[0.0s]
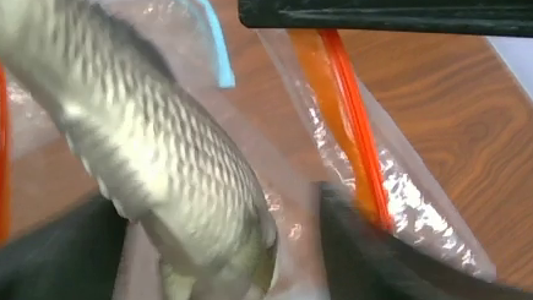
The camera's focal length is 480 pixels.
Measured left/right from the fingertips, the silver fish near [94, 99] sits 2.4 centimetres left.
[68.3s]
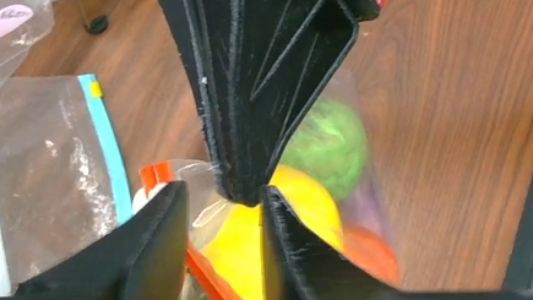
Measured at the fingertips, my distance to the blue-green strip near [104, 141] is 29.0 centimetres.
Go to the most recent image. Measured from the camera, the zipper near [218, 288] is 15.8 centimetres away.
